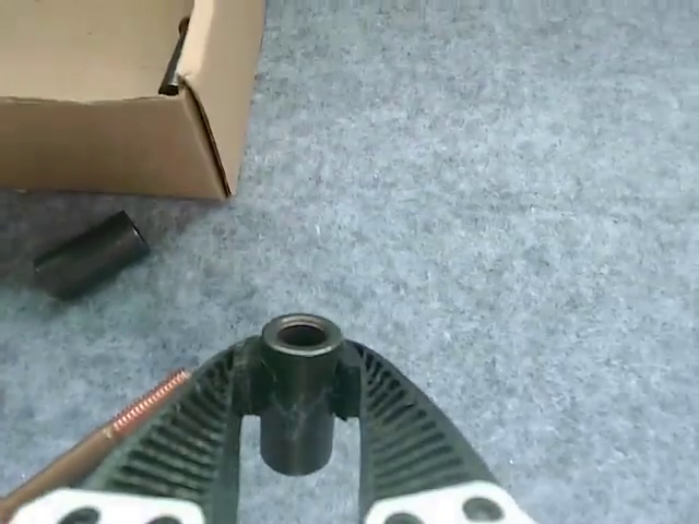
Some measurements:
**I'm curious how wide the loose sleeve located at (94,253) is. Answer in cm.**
1.8 cm.

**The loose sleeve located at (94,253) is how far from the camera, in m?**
0.171 m.

